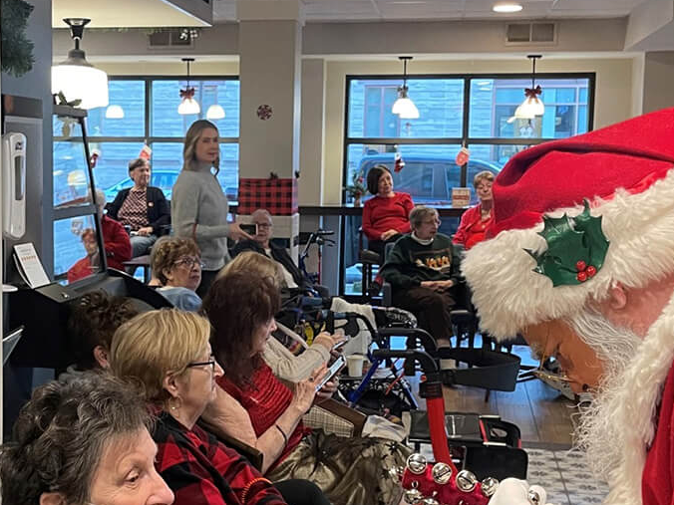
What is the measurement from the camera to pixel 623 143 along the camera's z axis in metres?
1.24

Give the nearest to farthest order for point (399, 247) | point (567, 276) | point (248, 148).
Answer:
1. point (567, 276)
2. point (399, 247)
3. point (248, 148)

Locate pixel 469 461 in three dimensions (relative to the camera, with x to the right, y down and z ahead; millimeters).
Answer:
(440, 707, 4175)

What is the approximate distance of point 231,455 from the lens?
2.94 m

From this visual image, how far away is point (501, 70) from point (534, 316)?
43.7 ft

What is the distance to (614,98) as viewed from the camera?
13861 millimetres

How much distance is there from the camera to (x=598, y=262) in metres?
1.18

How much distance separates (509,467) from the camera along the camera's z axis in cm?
415

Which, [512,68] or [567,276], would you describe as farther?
[512,68]

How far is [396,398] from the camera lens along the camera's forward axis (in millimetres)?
5349

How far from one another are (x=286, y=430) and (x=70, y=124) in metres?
2.61

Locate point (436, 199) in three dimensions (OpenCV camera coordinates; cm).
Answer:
(113, -60, 1441)

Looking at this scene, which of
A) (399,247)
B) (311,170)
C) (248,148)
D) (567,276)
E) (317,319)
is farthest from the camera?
(311,170)

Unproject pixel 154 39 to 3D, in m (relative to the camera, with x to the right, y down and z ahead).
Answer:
(-2.04, -2.37, 13.57)

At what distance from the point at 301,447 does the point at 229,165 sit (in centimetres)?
1131

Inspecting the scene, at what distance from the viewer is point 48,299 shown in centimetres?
396

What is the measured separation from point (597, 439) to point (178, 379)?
166 cm

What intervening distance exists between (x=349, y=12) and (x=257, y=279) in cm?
848

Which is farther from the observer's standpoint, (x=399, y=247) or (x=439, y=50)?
(x=439, y=50)

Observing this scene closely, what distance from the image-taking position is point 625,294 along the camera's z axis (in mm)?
1207

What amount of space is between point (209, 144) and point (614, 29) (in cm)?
672

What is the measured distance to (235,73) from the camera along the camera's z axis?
599 inches

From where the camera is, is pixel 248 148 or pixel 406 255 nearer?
pixel 406 255
